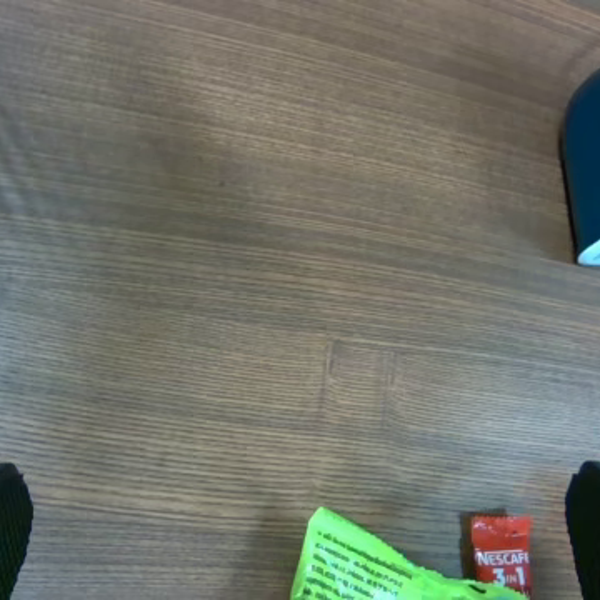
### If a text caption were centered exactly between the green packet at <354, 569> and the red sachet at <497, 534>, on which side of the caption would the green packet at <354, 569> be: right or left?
left

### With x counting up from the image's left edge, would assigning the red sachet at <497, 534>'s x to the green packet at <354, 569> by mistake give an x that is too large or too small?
too large

